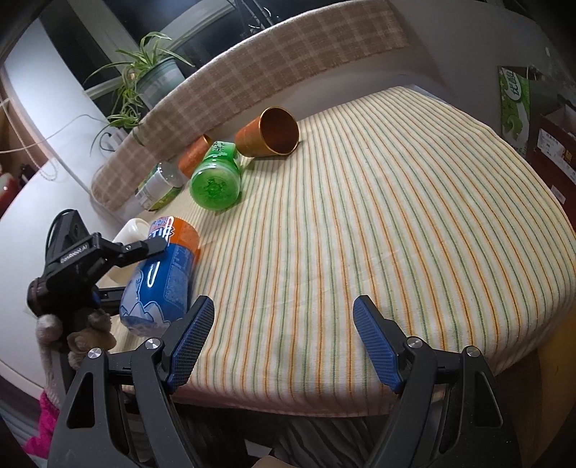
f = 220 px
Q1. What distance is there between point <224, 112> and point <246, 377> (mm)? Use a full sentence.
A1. Measured point to point, point <224, 112> and point <246, 377> are 461 mm apart.

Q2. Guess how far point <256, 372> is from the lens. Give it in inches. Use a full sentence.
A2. The camera sees point <256, 372> at a depth of 5.3 in.

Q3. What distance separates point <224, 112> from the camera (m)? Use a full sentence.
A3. The camera is separated from point <224, 112> by 0.399 m.

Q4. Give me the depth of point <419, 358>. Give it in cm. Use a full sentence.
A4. From the viewpoint of this photo, point <419, 358> is 6.0 cm away.

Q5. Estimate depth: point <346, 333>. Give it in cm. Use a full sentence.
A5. Point <346, 333> appears at a camera distance of 12.6 cm.

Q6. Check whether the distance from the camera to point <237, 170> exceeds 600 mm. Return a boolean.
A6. False

